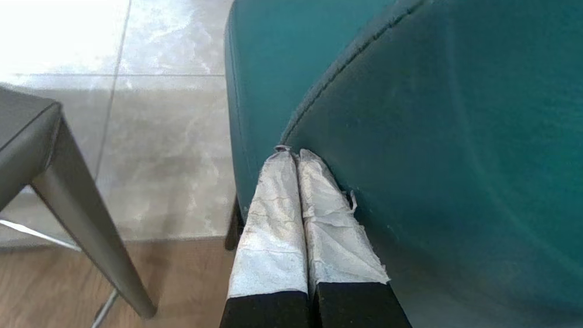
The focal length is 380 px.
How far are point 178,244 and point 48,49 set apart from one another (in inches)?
32.76

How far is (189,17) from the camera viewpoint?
1.424 m

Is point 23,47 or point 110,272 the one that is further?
point 23,47

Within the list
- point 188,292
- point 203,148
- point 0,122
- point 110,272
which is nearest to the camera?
point 0,122

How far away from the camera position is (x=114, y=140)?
3.264ft

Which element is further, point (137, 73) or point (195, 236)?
point (137, 73)

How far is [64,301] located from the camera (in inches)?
28.10

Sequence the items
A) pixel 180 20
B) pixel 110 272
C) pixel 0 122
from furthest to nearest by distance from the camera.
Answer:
1. pixel 180 20
2. pixel 110 272
3. pixel 0 122

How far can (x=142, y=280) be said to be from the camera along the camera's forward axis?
77.3 centimetres

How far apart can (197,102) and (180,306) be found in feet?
2.021

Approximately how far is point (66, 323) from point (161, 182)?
1.229ft

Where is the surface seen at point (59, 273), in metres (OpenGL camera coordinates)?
(-0.483, -0.228, -0.747)

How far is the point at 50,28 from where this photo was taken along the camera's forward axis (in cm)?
125.0

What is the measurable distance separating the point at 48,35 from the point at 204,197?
33.02 inches

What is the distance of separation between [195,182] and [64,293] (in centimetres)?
38.3

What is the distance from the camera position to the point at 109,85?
1122 millimetres

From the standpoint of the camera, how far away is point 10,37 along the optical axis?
3.903 feet

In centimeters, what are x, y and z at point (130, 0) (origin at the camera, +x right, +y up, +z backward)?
(-61.2, 62.0, -143.3)

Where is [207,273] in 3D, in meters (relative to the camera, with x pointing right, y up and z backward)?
(-0.184, -0.240, -0.808)

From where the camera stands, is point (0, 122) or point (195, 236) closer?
point (0, 122)

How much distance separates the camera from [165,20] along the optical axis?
138.7cm

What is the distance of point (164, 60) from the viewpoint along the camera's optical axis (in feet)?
4.073

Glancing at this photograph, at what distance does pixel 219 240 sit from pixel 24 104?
61.8 cm
